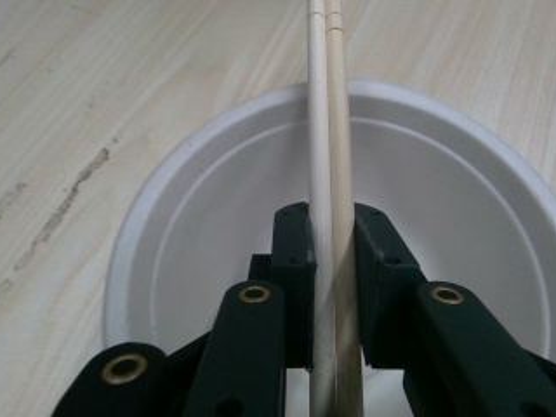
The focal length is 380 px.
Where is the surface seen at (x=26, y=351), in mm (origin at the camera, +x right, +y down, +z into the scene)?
(-92, 53, 141)

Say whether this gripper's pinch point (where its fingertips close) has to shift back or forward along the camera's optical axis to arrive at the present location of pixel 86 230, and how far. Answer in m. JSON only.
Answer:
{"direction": "forward", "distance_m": 0.047}

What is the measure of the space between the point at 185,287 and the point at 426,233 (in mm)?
89

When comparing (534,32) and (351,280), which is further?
(534,32)

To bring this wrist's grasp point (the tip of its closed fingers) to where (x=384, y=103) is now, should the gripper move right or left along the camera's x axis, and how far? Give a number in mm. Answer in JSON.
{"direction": "right", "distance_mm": 21}

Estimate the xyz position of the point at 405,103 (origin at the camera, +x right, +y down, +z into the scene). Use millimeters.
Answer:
(43, -35, 123)

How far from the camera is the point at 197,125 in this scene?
176mm

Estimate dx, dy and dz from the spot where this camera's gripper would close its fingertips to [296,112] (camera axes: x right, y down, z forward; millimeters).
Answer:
(-9, -38, 12)

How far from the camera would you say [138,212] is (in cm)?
11.3

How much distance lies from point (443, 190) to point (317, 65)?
6.2 cm

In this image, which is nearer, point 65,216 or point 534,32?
point 65,216

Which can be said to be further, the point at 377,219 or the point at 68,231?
the point at 68,231

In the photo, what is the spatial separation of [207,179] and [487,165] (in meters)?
0.091

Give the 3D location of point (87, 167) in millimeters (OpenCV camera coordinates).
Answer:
(-85, -18, 170)

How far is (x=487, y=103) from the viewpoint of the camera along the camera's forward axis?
17.3 cm

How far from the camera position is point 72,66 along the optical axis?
0.636 feet

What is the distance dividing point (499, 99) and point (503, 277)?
99 millimetres

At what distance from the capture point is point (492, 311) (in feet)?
0.388

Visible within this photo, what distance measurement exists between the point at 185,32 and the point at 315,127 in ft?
0.446

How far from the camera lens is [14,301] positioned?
149 millimetres

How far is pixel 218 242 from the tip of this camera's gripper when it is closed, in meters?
0.043

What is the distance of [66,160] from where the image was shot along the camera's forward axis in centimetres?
17.2

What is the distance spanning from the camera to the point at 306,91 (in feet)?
0.368

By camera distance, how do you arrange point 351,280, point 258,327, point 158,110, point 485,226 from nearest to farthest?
point 258,327
point 351,280
point 485,226
point 158,110

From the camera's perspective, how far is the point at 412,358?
7.2 centimetres

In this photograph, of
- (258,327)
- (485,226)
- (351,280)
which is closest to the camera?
(258,327)

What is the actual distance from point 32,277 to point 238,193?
0.300ft
